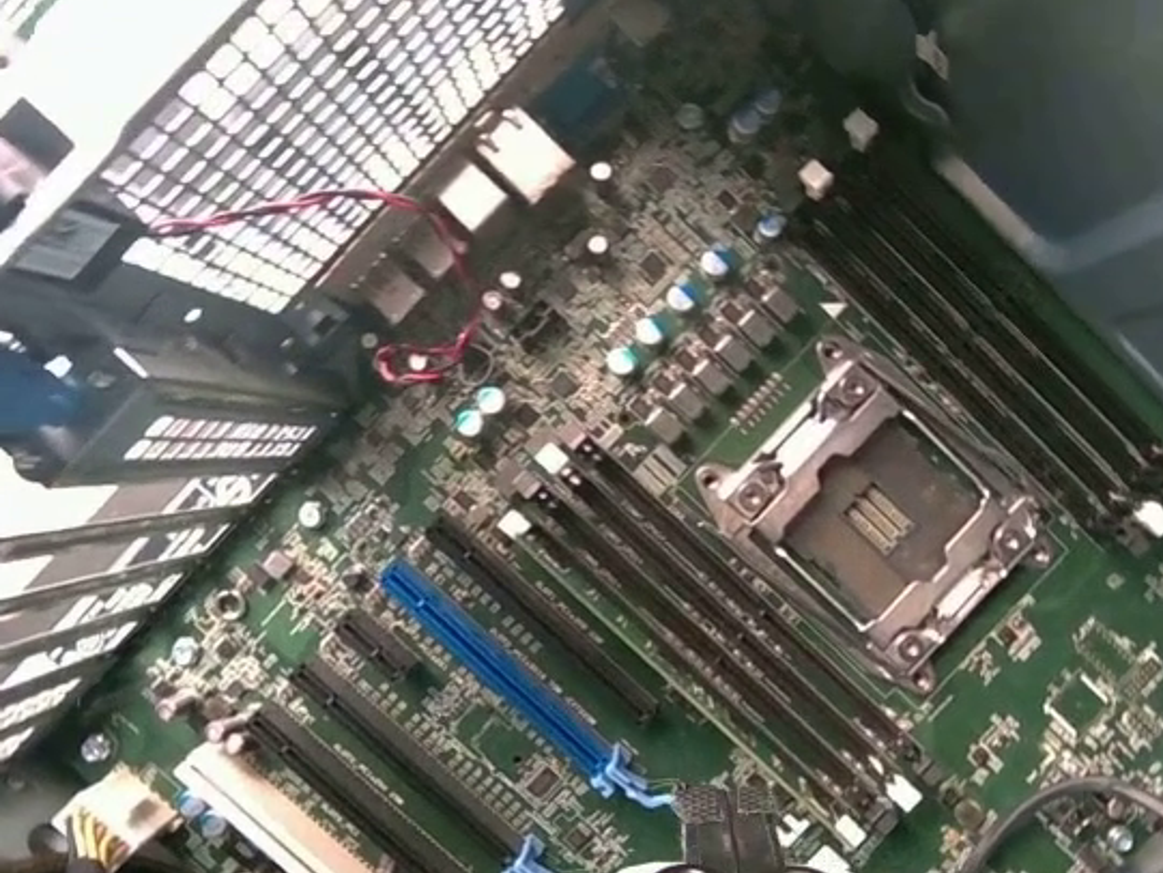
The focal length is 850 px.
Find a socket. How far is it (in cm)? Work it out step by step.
Pixel: (871, 517)
Endpoints: (781, 425), (976, 607)
Size in pixels = √((976 − 781)² + (607 − 425)²) = 267 px
Real size ≈ 8.6 cm
Depth = focal length × real size / size in pixels = 850 × 8.6 / 267 = 27.4 cm
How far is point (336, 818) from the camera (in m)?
0.271
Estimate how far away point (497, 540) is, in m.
0.268
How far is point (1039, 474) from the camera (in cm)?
27.2
